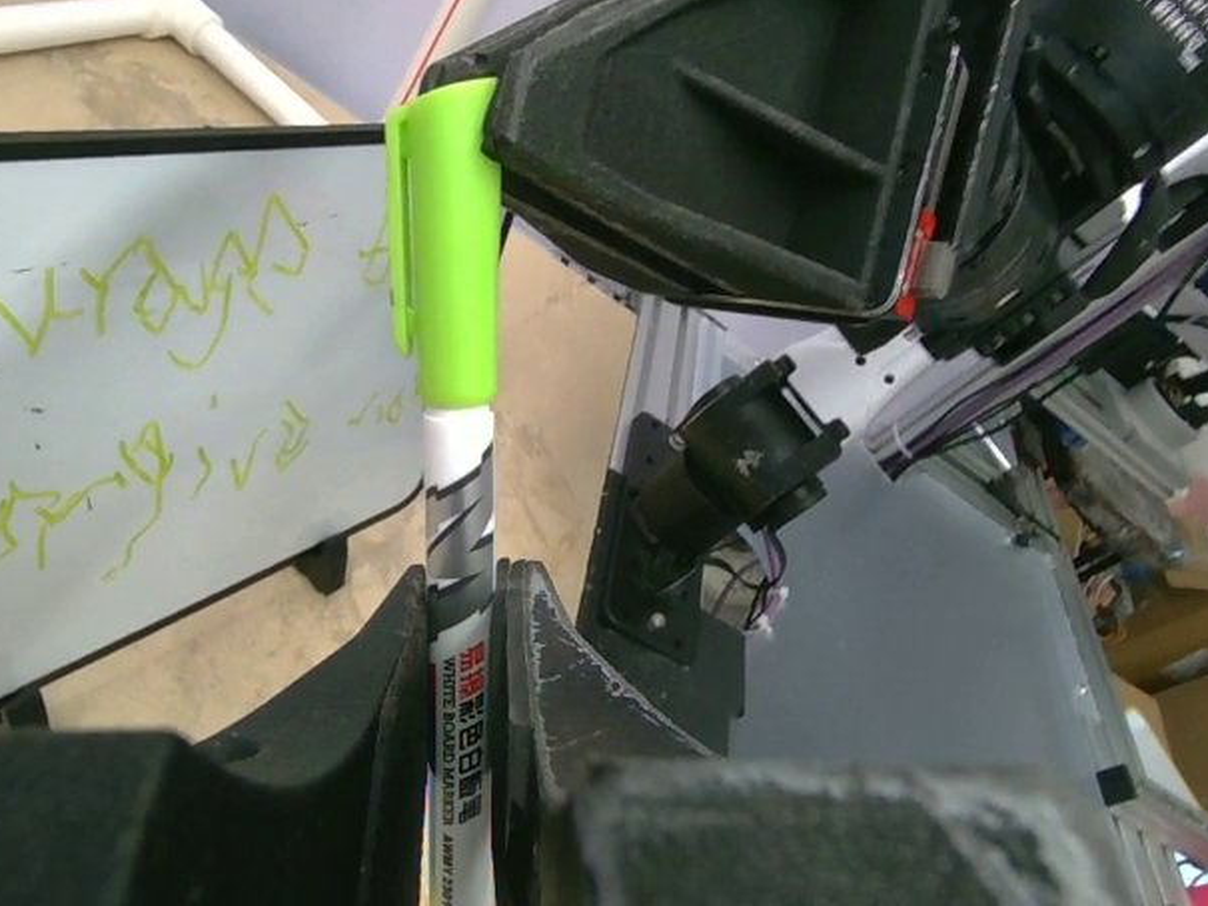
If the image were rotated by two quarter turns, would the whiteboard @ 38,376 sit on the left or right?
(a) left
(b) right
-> b
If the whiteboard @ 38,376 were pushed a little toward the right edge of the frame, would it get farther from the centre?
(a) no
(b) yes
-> a
